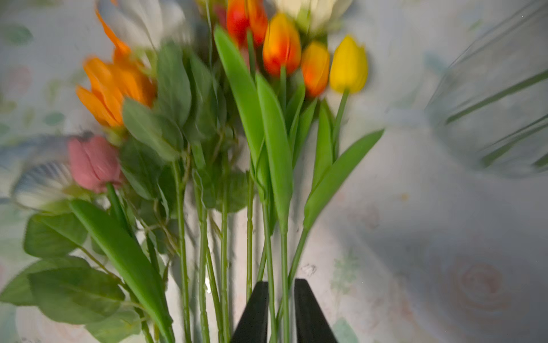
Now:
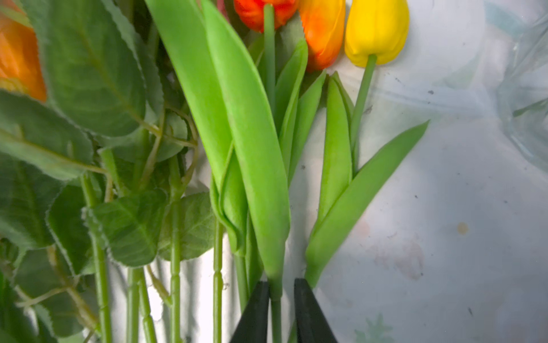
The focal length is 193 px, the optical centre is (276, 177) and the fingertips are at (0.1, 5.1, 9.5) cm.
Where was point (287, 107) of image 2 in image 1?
[293, 120]
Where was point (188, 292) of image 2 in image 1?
[229, 235]
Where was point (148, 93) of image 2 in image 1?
[218, 112]
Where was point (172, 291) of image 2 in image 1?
[222, 230]
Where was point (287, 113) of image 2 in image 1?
[293, 124]
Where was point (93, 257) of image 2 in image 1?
[177, 208]
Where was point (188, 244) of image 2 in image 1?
[231, 203]
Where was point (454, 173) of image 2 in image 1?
[400, 162]
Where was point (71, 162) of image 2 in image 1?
[174, 150]
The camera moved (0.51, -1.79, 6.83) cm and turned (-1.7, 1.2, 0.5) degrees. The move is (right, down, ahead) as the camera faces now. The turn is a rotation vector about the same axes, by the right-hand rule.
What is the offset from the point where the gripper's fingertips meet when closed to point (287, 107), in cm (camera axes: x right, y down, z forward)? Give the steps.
In image 1: (293, 120)
Lens distortion: small
Corrected for the turn = (293, 120) rotated by (1.7, -1.2, -0.5) degrees = (289, 114)
Shift in y = 114 − 107 = 7 px, too small to triangulate
Depth by eye ≈ 9.7 cm
Right of the camera ≈ 0.6 cm
Down from the camera ≈ -3.3 cm
Offset = (right, down, depth) − fingertips = (0.6, -3.3, 9.7) − (0.1, 5.1, 9.5) = (0.5, -8.4, 0.2) cm
Between the fingers? no
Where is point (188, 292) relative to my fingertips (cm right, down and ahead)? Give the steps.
In image 1: (229, 235)
Lens distortion: small
Corrected for the turn = (229, 235) rotated by (1.7, -1.2, -0.5) degrees = (226, 230)
Shift in y = 230 − 292 = -62 px
Pixels from centre = 230 − 177 = 53 px
Depth = (focal length × move down − pixels from centre × move ahead) ÷ shift = (193 × (-1.79) − 53 × 6.83) ÷ (-62) = (-345.47 − 361.99) ÷ (-62) = -707.46 ÷ (-62) = 11.4 cm
Right of the camera ≈ -5.2 cm
Down from the camera ≈ 6.3 cm
Offset = (right, down, depth) − fingertips = (-5.2, 6.3, 11.4) − (0.1, 5.1, 9.5) = (-5.3, 1.2, 1.9) cm
Between the fingers? no
